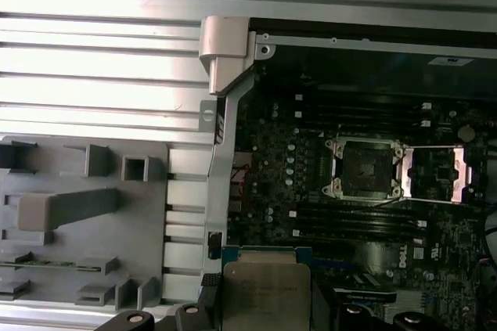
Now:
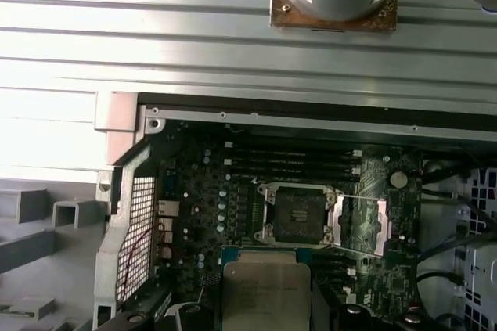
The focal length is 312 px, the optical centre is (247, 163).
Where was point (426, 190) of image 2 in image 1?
[491, 146]
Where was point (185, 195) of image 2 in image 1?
[254, 148]
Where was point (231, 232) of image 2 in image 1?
[298, 186]
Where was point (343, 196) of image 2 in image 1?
[413, 147]
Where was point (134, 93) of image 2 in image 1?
[245, 18]
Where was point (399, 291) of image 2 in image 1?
[466, 245]
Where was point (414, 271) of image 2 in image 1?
[482, 225]
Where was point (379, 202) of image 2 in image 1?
[456, 149]
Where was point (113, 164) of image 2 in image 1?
[218, 93]
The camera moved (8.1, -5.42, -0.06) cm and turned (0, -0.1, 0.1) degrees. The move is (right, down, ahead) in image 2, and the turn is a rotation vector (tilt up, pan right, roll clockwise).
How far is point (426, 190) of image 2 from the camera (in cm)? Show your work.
In image 1: (491, 146)
Lens distortion: small
Without the rotation = (491, 146) rotated by (0, 0.1, -0.1) degrees = (492, 146)
Shift in x = 492 - 426 = 66 px
Pixels from centre = 492 - 247 = 245 px
Depth = (focal length * move right - pixels from centre * move ahead) / shift = (312 * 8.1 - 245 * (-0.06)) / 66 = (2527.2 - (-14.7)) / 66 = 2541.9 / 66 = 38.5 cm
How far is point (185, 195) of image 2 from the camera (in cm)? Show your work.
In image 1: (254, 148)
Lens distortion: small
Without the rotation = (254, 148) rotated by (0, 0.1, -0.1) degrees = (255, 148)
Shift in x = 255 - 185 = 70 px
Pixels from centre = 255 - 247 = 8 px
Depth = (focal length * move right - pixels from centre * move ahead) / shift = (312 * 8.1 - 8 * (-0.06)) / 70 = (2527.2 - (-0.48)) / 70 = 2527.68 / 70 = 36.1 cm
